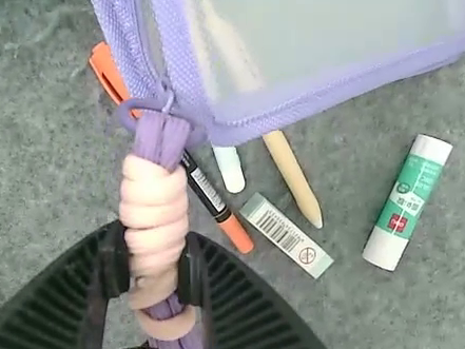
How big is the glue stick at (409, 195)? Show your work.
Actual span ≈ 8.2 cm
Opposite edges: (376, 266), (436, 138)
Apparent span = √((436 - 376)² + (266 - 138)²) = 141 px
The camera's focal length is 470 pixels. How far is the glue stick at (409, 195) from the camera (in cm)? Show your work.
Depth = focal length × actual span / apparent span = 470 × 8.2 / 141 = 27.3 cm
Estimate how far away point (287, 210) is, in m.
0.282
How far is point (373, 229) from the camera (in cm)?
29.2
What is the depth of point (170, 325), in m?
0.129
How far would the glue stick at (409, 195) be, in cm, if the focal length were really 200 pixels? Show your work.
Depth = focal length × actual span / apparent span = 200 × 8.2 / 141 = 11.6 cm
